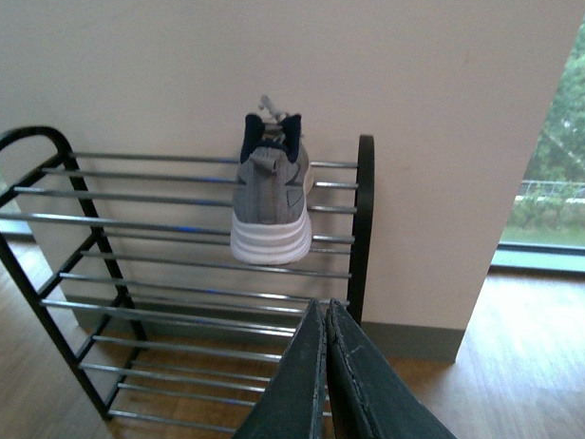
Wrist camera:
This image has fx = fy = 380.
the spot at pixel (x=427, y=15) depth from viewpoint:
18 in
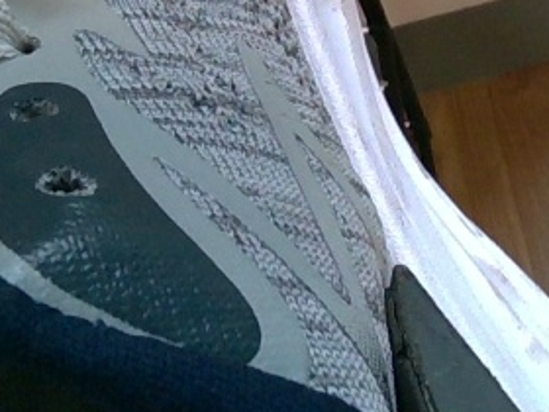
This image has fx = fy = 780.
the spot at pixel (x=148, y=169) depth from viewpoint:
3 in
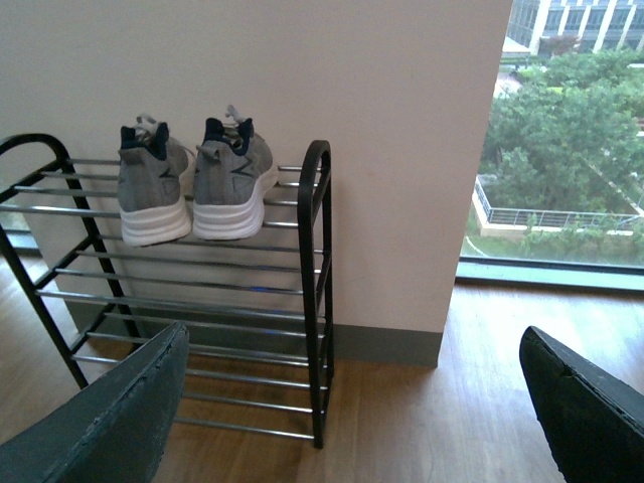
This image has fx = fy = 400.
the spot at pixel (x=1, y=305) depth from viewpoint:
46 in
